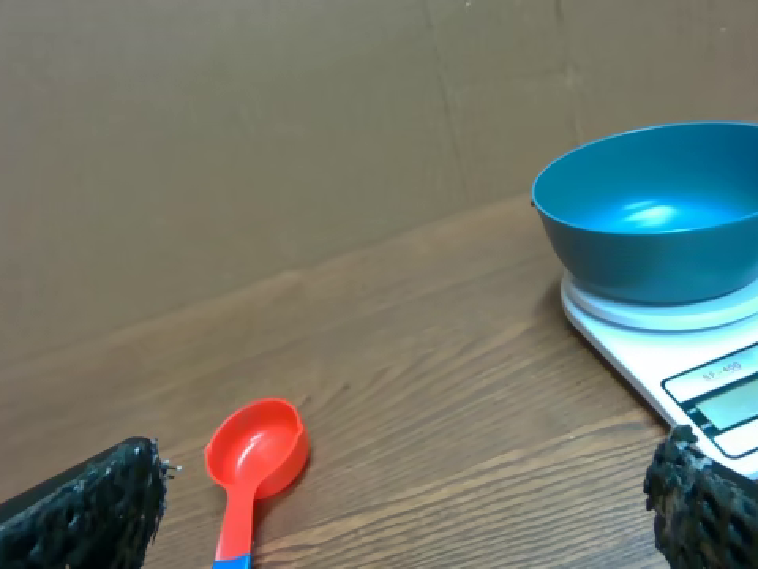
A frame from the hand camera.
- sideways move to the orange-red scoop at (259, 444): left by 10.4 centimetres
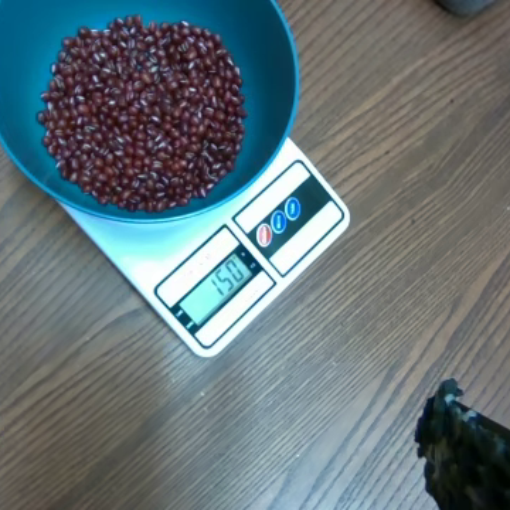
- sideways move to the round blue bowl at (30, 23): left by 10.3 centimetres
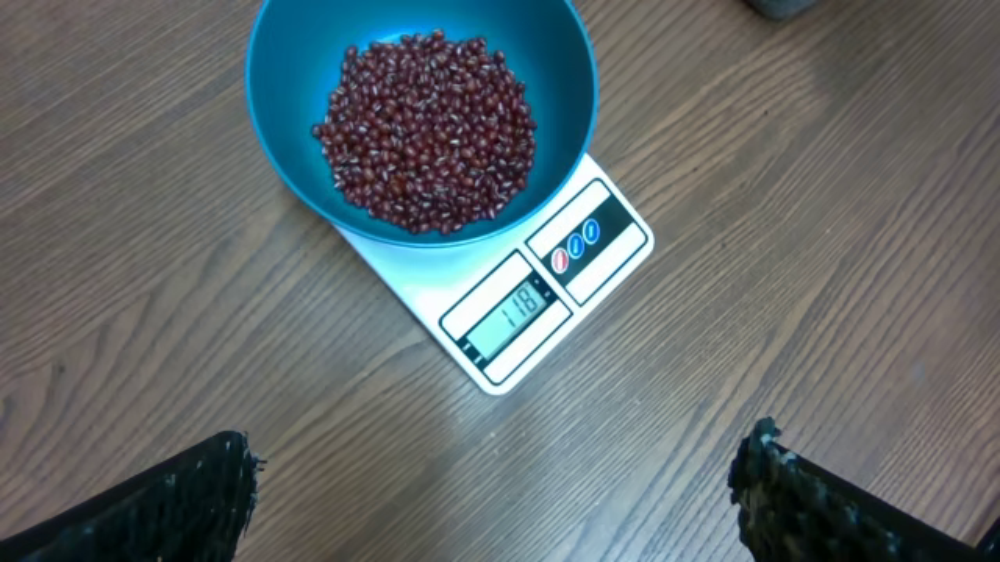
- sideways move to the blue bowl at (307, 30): left by 10.3 centimetres
